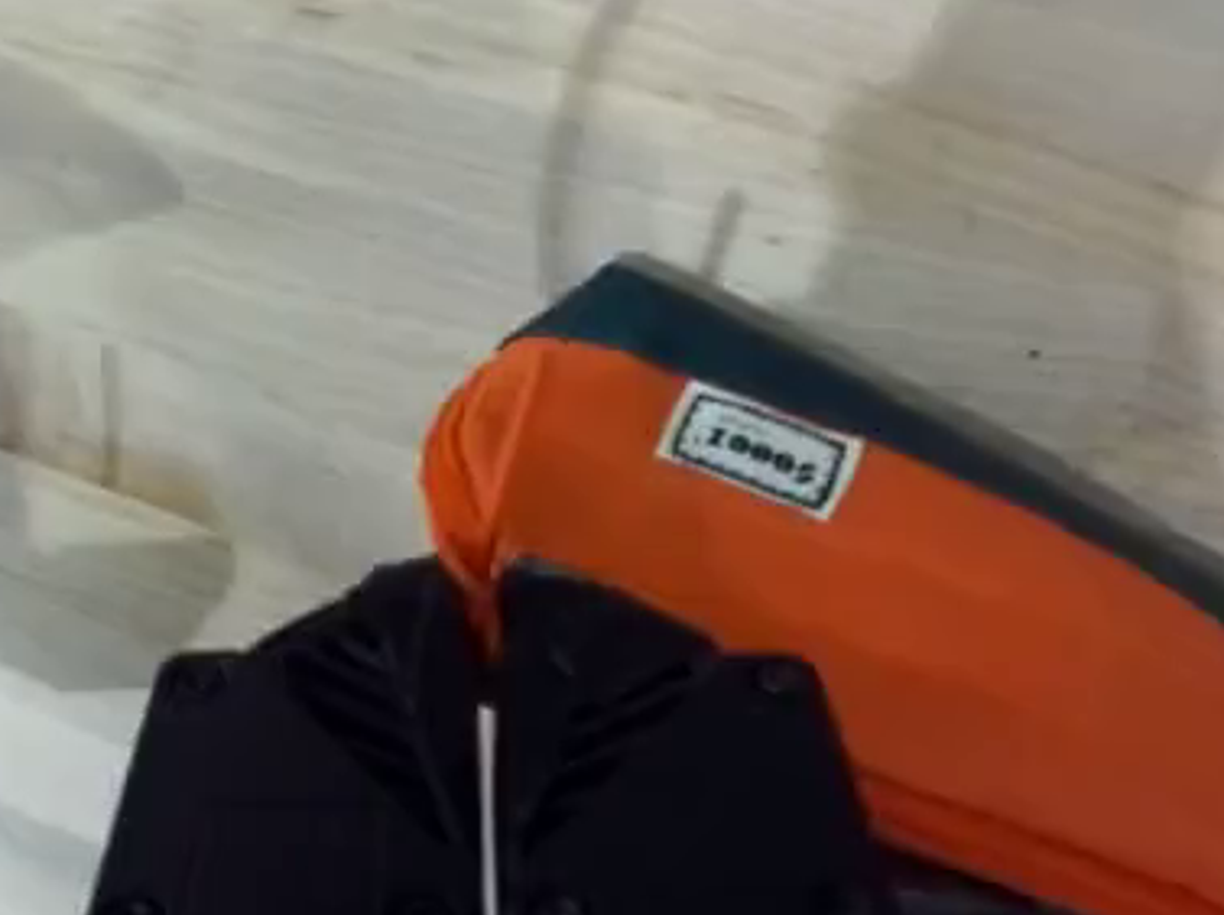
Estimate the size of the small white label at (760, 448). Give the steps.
Real size ≈ 3.7 cm
Opposite edges: (673, 414), (849, 483)
Size in the image = sqrt((849 - 673)^2 + (483 - 414)^2) = 189 px
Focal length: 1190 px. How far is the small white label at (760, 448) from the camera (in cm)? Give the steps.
Depth = focal length * real size / size in the image = 1190 * 3.7 / 189 = 23.3 cm
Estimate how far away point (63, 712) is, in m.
0.40
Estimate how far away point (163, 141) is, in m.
0.31
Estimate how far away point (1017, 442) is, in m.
0.26
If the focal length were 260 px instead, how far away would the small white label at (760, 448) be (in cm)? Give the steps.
Depth = focal length * real size / size in the image = 260 * 3.7 / 189 = 5.1 cm
